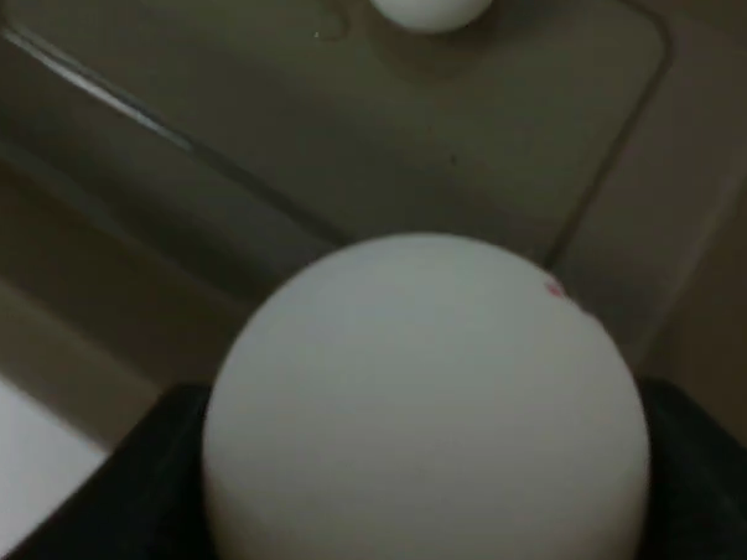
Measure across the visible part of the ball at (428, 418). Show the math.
Physical size ≈ 3.9 cm
Opposite edges: (206, 418), (643, 418)
Size in pixels = 643 - 206 = 437 px
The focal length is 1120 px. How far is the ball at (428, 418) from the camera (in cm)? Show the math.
Depth = focal length × physical size / size in pixels = 1120 × 3.9 / 437 = 10.0 cm
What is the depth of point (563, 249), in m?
0.30
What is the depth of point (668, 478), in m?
0.10
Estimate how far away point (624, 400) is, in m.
0.10
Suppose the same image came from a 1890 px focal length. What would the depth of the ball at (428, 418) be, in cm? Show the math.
Depth = focal length × physical size / size in pixels = 1890 × 3.9 / 437 = 16.9 cm
